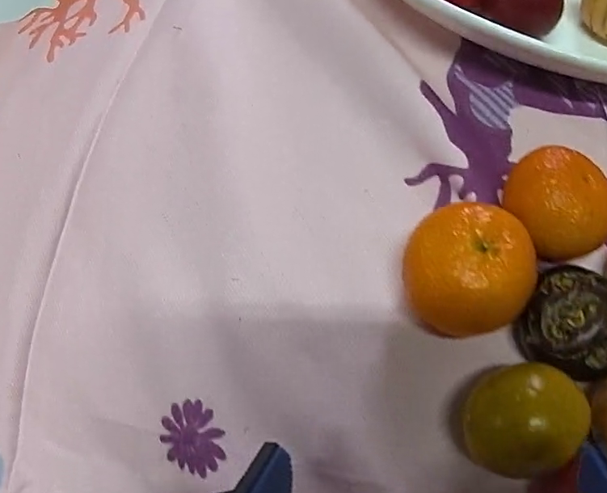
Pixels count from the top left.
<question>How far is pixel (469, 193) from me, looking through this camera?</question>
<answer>Around 19.1 cm.</answer>
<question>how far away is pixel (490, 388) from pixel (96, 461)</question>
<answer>Around 14.5 cm.</answer>
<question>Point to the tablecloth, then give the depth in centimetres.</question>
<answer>(150, 212), 20.5 cm</answer>
